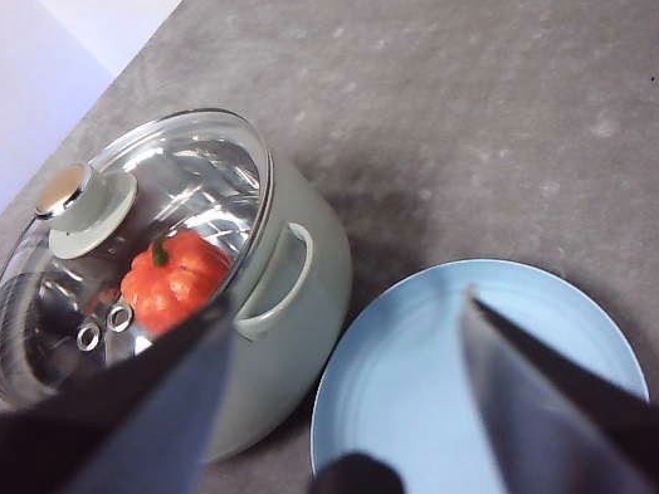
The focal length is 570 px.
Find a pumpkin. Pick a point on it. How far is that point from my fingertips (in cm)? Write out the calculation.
Where the fingertips would meet: pixel (347, 307), depth ≈ 13.4 cm
Pumpkin: pixel (174, 278), depth ≈ 40.1 cm
Ahead = object depth − fingertip depth = 40.1 − 13.4 = 26.7 cm
Right of the fingertips ≈ -12.3 cm
Down from the fingertips ≈ 3.1 cm
Distance = √(ahead² + right² + down²) = √(26.7² + (-12.3)² + 3.1²) = 29.6 cm
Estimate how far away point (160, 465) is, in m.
0.09
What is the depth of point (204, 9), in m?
0.95
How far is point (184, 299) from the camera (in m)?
0.39
